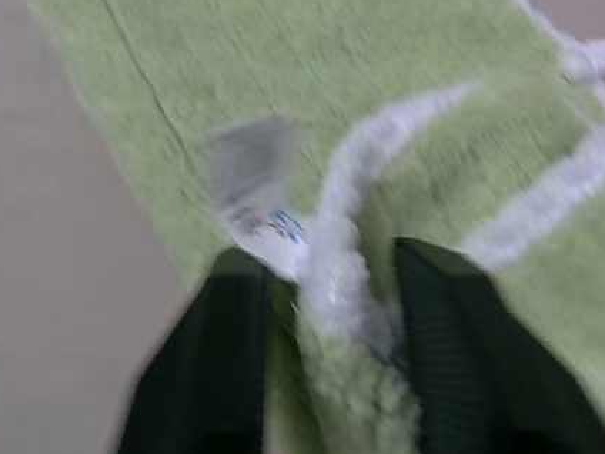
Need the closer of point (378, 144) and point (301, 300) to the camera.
Point (301, 300).
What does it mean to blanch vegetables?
Boil them briefly, then cool them in ice water
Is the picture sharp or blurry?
Rather blurry
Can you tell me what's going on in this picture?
A dark two-fingered gripper is at a folded-up part of a light green towel with white stripes and a tag, lying on a plain greyish surface.
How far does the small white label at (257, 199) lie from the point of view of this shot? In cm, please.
10.8 centimetres.
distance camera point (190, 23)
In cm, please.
13.2 centimetres.
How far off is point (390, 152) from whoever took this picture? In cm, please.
10.9 centimetres.
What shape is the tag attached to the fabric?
A bent, roughly rectangular strip
